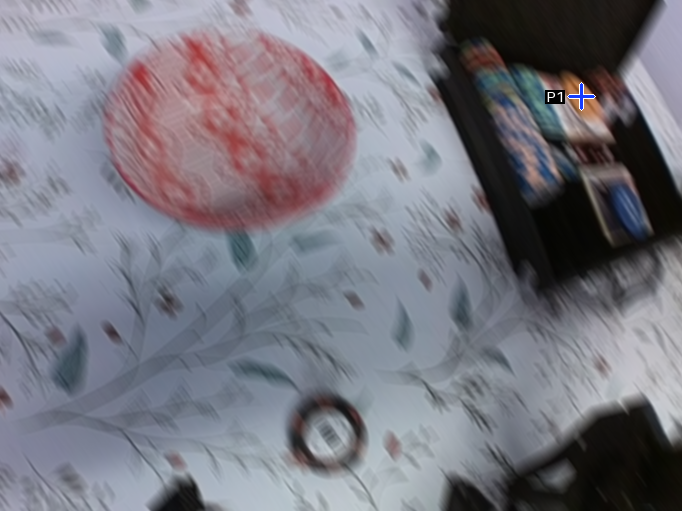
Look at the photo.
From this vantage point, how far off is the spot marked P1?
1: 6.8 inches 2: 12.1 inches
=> 2
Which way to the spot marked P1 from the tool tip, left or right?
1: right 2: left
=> 1
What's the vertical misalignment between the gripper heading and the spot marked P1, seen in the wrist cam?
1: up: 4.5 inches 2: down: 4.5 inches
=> 1
